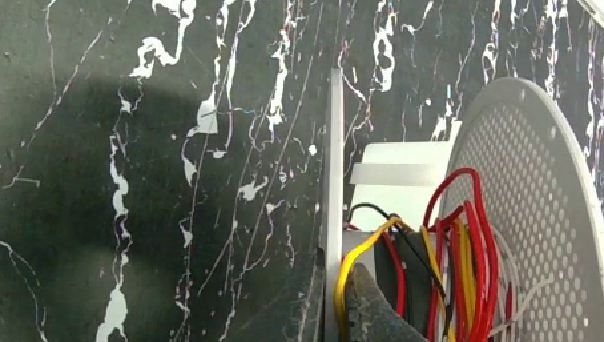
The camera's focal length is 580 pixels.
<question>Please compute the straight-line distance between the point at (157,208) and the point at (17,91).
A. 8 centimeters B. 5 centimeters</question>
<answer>A.</answer>
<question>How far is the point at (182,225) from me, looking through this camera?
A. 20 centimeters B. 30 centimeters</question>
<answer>B.</answer>
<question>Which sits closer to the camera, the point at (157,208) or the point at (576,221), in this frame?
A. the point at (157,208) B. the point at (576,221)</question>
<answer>B.</answer>
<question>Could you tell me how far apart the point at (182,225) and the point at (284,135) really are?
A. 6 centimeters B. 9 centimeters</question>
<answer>B.</answer>
